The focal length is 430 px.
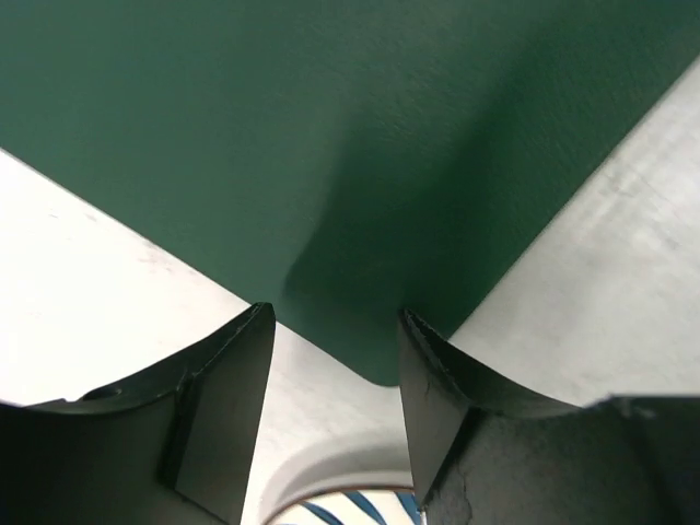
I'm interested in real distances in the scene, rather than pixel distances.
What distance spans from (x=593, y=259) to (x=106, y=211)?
17.8 centimetres

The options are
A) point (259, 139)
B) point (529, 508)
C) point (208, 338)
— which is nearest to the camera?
point (529, 508)

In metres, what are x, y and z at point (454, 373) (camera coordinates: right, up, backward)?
(0.022, -0.021, -0.087)

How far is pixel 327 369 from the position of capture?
0.573 ft

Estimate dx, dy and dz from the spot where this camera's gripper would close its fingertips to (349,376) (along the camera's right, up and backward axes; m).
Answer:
(0.006, -0.027, -0.023)

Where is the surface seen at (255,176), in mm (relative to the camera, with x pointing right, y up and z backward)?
(-31, 31, -146)

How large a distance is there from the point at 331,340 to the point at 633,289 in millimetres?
101

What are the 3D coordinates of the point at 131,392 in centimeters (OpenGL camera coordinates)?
(-3.8, -2.2, -7.5)

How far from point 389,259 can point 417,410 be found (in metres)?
0.054

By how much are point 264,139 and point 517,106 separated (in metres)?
0.077

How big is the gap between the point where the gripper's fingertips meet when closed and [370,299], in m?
0.014

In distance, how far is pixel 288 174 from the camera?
0.466 feet

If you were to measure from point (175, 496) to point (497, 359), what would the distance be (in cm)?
11.3

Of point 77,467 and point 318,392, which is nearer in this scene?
point 77,467

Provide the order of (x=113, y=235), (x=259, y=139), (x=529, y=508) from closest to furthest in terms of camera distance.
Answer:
(x=529, y=508), (x=259, y=139), (x=113, y=235)

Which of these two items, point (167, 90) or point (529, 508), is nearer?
point (529, 508)

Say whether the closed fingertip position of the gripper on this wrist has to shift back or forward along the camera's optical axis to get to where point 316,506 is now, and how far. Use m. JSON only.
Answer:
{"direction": "forward", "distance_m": 0.040}

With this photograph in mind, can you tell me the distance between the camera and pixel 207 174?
5.96 inches

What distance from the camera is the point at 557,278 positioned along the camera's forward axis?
5.18 inches

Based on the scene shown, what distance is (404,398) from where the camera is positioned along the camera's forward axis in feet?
0.415

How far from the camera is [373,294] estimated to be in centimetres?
15.1

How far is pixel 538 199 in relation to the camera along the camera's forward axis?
0.399 ft

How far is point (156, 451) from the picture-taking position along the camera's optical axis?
6.4 cm

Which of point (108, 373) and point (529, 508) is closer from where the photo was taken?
point (529, 508)

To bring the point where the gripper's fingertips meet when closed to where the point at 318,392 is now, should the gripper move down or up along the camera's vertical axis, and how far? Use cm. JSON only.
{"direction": "down", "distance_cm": 3.5}

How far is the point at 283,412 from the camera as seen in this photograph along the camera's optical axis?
19.3 cm

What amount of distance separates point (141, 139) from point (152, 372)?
0.101 m
